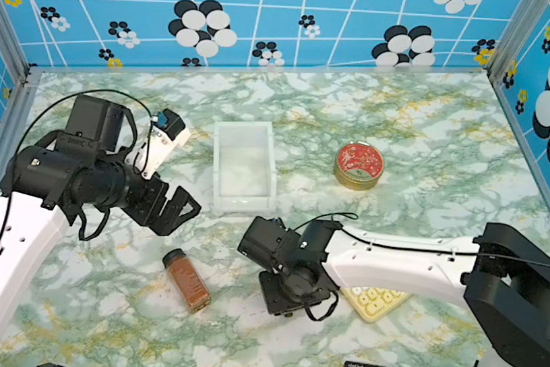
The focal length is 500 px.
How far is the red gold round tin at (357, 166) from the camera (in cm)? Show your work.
Opposite edges: (339, 148), (375, 184)
Physical size ≈ 9.9 cm
Apparent size = √((375 - 339)² + (184 - 148)²) = 51 px
Depth = focal length · physical size / apparent size = 500 · 9.9 / 51 = 97.1 cm
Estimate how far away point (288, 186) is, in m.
1.016
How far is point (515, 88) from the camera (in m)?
1.194
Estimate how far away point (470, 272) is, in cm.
47.7
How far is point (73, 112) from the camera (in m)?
0.573
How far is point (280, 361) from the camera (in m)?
0.815
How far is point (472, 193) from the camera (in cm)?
100.4
